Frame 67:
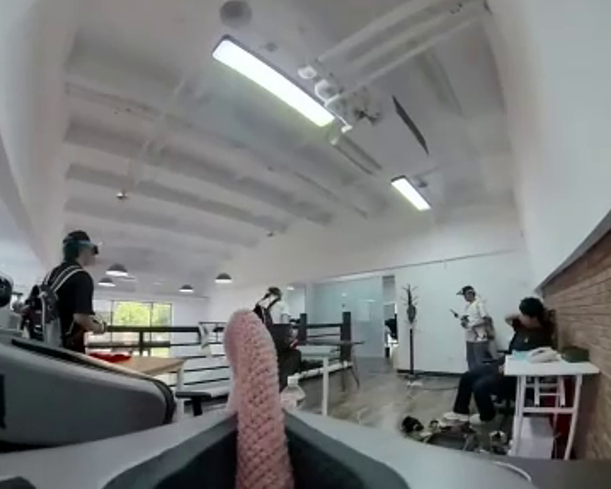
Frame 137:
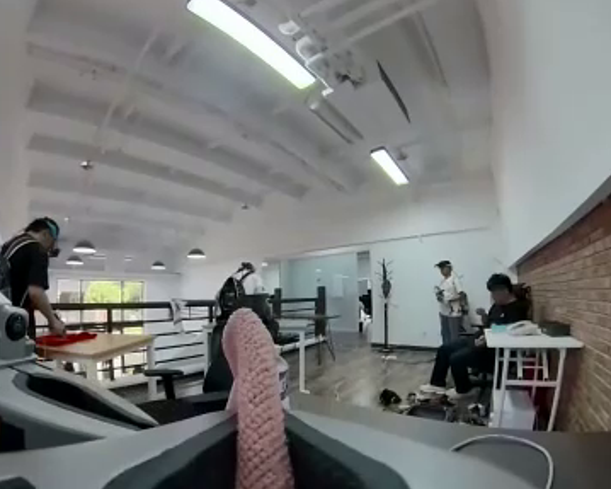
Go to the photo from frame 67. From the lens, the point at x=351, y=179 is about 4.57 m away.
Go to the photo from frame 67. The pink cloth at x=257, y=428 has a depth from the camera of 0.07 m.
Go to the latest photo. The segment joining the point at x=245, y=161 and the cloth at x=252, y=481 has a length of 4.98 m.
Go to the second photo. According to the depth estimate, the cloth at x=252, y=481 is 0.06 m from the camera.
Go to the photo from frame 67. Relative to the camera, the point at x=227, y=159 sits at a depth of 3.82 m.
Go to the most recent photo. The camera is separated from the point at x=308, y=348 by 4.92 m.
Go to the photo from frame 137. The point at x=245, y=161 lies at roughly 4.64 m from the camera.
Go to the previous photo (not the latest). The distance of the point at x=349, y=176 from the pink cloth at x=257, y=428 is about 4.60 m.
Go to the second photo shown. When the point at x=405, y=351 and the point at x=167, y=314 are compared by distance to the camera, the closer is the point at x=167, y=314.
